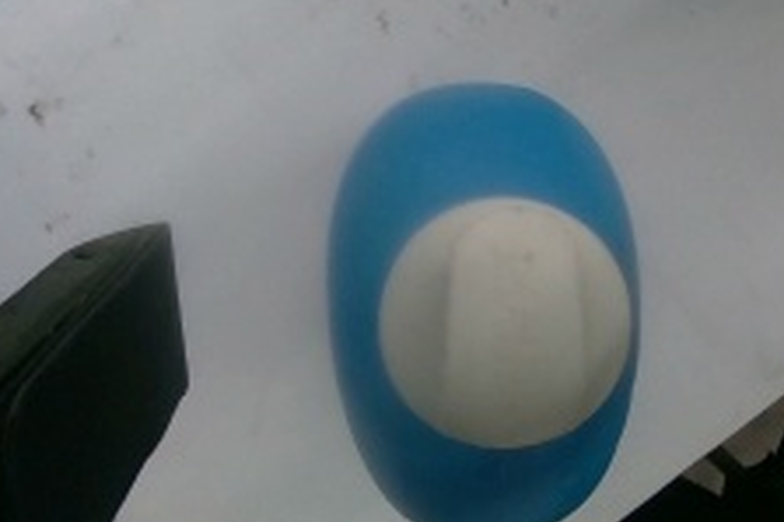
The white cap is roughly 3.1 cm across.
